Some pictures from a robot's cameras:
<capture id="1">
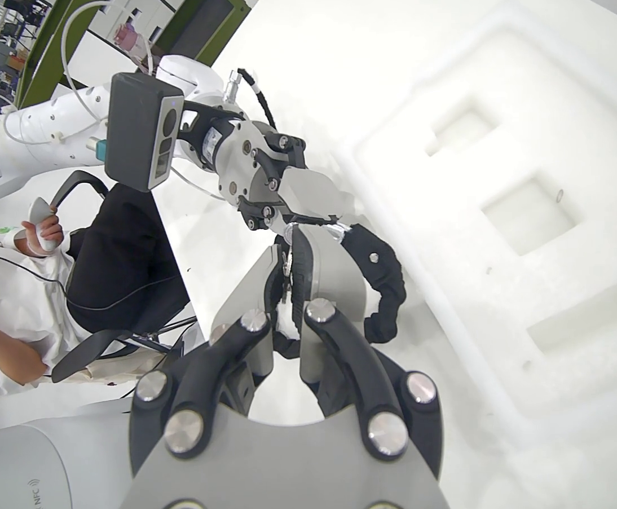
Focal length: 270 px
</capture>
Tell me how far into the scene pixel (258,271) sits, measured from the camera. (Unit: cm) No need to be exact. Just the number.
11
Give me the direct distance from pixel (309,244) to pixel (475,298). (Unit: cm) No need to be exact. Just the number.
17
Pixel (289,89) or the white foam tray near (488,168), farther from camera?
pixel (289,89)
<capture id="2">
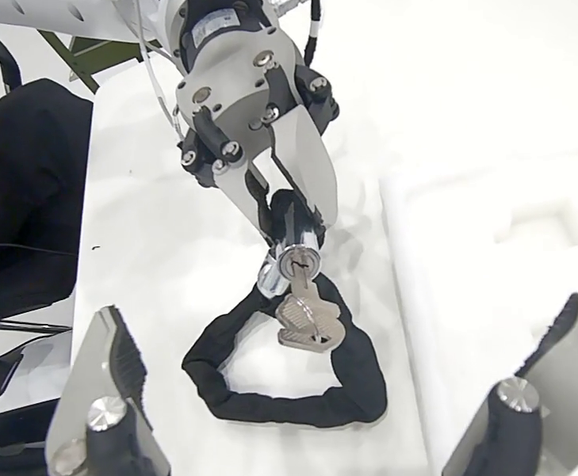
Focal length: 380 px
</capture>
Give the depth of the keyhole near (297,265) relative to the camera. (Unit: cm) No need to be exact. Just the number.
16
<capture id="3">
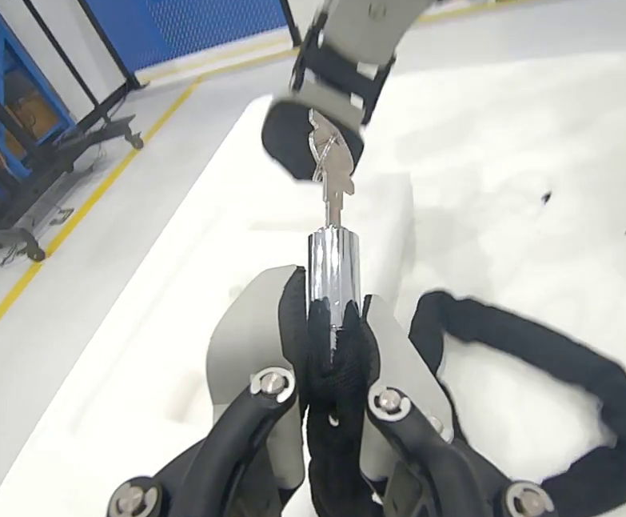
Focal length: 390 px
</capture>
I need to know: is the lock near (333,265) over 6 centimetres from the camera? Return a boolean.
true
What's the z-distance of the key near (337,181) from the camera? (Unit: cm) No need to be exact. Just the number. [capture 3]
15
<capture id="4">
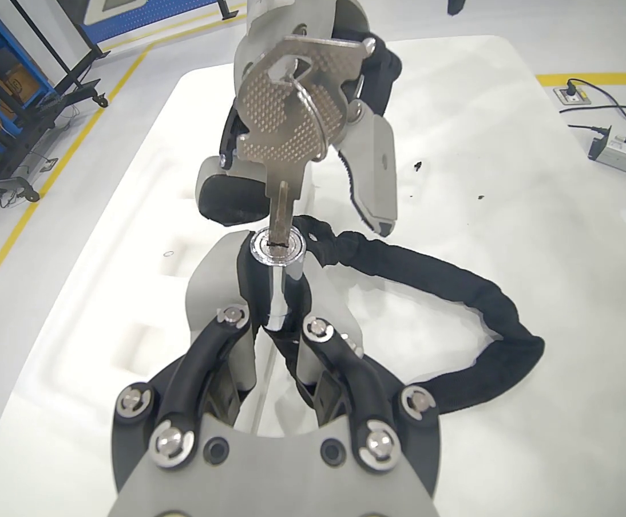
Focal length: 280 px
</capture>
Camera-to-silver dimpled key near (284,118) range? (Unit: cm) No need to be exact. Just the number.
7
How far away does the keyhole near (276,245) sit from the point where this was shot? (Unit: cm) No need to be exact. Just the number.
10
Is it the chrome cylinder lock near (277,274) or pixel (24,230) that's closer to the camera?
chrome cylinder lock near (277,274)
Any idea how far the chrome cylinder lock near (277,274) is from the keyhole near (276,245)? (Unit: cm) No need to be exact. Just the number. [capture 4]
1
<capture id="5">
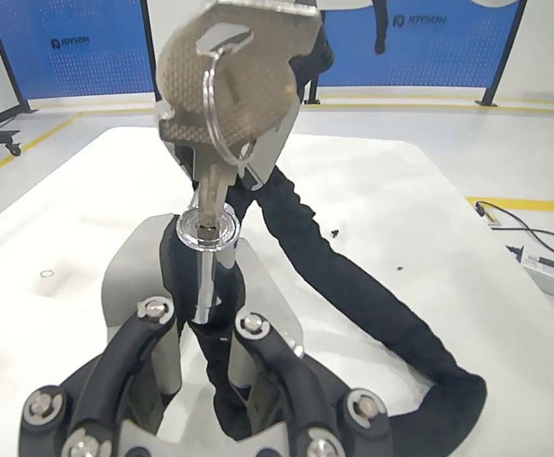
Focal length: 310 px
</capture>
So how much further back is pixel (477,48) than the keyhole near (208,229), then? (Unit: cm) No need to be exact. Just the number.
271
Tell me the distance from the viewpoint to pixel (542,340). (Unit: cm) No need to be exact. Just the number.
28
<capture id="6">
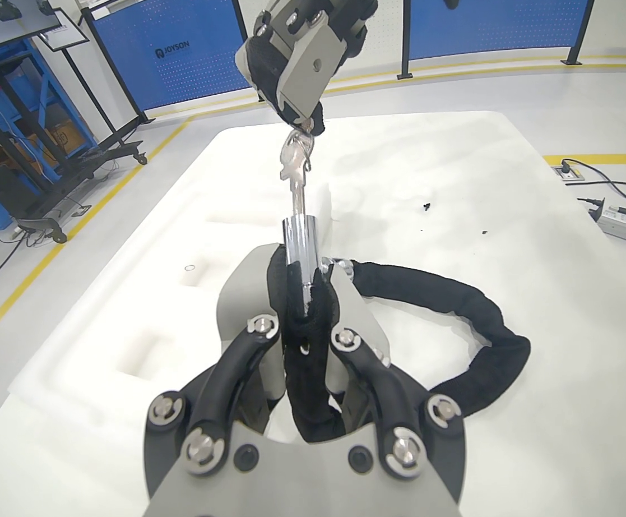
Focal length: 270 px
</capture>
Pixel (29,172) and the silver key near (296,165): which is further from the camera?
pixel (29,172)
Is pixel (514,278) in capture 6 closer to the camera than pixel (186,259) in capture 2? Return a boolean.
true
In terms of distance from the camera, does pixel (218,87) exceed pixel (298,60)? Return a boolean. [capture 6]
true
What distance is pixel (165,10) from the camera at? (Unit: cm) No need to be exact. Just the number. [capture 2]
27
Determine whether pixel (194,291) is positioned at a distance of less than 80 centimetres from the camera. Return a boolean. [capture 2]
true
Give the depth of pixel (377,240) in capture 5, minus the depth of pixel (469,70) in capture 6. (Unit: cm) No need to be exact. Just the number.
-206
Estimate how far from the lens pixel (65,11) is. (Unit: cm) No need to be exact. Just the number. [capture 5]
236
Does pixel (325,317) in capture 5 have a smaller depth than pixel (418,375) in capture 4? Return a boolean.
false
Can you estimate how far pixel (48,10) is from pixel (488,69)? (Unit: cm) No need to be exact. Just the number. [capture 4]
372
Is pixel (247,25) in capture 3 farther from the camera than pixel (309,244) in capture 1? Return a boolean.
true
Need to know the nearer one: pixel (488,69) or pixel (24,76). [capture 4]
pixel (488,69)
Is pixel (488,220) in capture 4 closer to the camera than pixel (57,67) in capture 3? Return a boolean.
true
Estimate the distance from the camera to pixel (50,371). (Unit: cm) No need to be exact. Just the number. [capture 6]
20
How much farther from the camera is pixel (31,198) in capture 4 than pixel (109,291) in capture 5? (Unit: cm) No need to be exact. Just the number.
132
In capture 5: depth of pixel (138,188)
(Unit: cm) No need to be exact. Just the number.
41
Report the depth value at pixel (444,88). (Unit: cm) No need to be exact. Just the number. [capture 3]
56
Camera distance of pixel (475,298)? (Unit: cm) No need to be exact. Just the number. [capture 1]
21
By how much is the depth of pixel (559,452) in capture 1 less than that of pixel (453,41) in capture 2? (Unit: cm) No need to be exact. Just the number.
19
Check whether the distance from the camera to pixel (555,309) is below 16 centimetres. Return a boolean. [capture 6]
false
